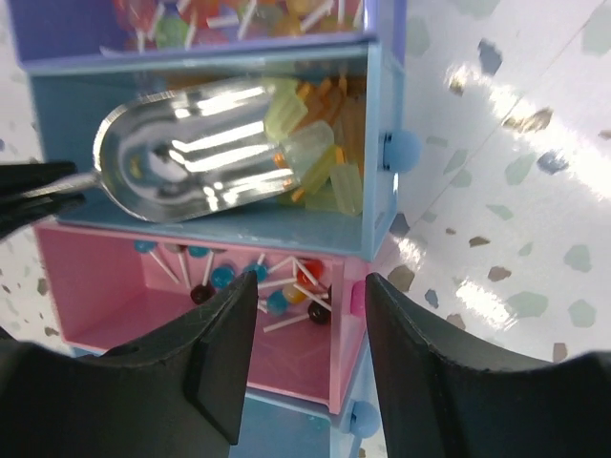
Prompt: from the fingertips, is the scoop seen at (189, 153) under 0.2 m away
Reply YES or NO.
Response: YES

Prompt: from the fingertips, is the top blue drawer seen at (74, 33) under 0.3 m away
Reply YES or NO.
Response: YES

